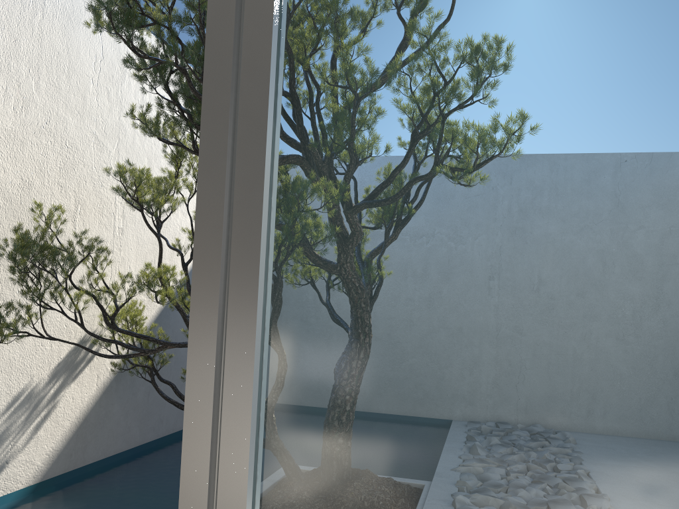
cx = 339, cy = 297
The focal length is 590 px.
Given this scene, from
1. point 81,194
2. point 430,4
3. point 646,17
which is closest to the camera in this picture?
point 646,17

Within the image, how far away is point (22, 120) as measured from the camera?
3121mm

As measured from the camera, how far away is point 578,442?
0.30 metres

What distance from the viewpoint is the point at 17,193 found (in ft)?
10.2

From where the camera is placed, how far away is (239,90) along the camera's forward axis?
343 mm

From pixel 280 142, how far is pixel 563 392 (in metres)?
0.21

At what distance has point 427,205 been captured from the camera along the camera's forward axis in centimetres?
32

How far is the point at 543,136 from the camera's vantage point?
0.31 metres

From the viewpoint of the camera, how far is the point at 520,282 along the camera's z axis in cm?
31

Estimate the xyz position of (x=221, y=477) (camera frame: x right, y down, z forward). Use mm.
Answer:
(-67, 103, 334)

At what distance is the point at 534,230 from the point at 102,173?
12.8ft

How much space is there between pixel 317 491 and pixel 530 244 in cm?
18

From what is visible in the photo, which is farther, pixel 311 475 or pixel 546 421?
pixel 311 475

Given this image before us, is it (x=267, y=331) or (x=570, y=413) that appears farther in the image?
(x=267, y=331)

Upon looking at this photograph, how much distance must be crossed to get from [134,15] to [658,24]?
8.07 feet

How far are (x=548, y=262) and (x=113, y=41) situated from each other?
165 inches

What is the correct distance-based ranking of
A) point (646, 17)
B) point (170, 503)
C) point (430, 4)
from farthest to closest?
1. point (170, 503)
2. point (430, 4)
3. point (646, 17)

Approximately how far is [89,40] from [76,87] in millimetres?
335

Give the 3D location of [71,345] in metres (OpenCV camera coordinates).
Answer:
(-1.63, 0.30, 3.57)

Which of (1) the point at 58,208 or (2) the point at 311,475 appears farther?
(1) the point at 58,208

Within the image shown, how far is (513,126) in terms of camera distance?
0.31 m

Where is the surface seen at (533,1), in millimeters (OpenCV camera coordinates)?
(103, -158, 313)

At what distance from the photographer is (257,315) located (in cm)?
33
